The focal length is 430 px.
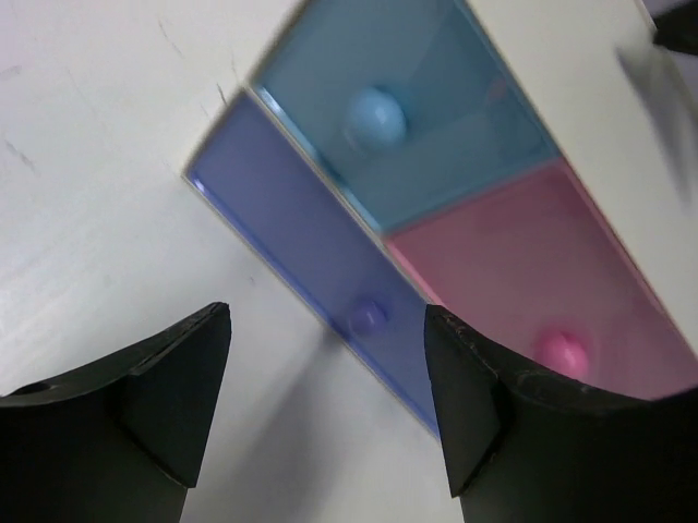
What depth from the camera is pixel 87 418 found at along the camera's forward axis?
0.224 ft

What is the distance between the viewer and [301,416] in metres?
0.222

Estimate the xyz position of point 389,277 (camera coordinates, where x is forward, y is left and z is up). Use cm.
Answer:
(19.0, -2.2, -0.5)

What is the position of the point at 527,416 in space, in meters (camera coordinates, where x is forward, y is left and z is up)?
(0.065, -0.029, -0.023)

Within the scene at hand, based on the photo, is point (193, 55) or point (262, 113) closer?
point (262, 113)

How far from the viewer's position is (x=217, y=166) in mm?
195

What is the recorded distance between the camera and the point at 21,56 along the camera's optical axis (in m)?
0.185

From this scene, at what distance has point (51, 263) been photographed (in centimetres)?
17.3

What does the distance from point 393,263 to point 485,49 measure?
0.092 meters

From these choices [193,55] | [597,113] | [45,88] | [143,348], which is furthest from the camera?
[193,55]

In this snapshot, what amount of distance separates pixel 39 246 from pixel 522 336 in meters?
0.198

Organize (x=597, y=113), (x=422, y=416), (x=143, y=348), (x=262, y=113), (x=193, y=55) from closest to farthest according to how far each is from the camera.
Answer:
1. (x=143, y=348)
2. (x=597, y=113)
3. (x=262, y=113)
4. (x=193, y=55)
5. (x=422, y=416)

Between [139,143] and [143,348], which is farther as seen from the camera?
[139,143]

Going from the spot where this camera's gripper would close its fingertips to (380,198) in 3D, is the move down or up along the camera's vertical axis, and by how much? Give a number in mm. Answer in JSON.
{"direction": "up", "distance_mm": 41}

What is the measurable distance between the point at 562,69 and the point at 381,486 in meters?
0.220

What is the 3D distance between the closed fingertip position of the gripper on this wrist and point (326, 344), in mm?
97

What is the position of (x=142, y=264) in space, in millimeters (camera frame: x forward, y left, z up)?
(194, 90, 1)

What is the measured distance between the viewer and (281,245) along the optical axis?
0.214 metres

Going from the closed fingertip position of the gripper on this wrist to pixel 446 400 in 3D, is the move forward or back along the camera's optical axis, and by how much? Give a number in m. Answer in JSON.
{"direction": "back", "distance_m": 0.034}

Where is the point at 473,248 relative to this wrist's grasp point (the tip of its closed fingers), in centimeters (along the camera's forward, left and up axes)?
(0.5, -5.3, 2.3)

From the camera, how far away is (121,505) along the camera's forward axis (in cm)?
8.1

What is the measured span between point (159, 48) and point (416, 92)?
172 mm

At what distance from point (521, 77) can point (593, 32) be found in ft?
0.246

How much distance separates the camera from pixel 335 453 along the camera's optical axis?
0.228m

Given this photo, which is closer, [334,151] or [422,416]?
[334,151]

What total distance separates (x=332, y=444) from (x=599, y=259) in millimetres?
161

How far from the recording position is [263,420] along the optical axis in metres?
0.209
